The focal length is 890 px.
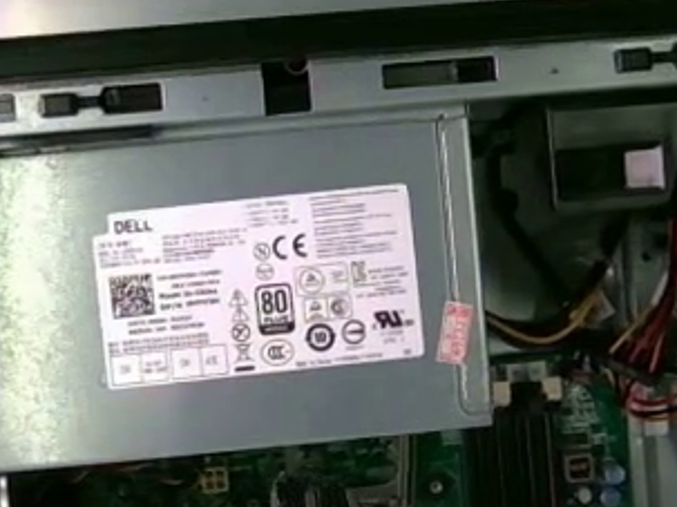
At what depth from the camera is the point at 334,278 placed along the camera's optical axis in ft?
0.712

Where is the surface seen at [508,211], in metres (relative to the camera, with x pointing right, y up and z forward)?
(0.070, 0.018, 0.374)

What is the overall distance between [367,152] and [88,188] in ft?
0.223

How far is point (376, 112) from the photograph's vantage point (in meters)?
0.213

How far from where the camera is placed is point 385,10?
20.8 centimetres

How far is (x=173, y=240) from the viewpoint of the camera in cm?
21.2

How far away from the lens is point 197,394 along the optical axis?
0.214 m

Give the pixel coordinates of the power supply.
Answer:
(217, 313)

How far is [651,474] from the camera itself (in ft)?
1.281

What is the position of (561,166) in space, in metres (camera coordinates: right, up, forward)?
(0.056, 0.022, 0.225)

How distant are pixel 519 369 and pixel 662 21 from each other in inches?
7.15

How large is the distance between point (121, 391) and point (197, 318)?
1.01 inches

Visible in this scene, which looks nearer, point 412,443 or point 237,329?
point 237,329

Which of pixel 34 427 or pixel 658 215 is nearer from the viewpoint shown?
pixel 34 427

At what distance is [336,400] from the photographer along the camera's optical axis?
0.716ft

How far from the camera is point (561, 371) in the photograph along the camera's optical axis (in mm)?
365

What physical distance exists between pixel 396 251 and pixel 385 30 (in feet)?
0.174
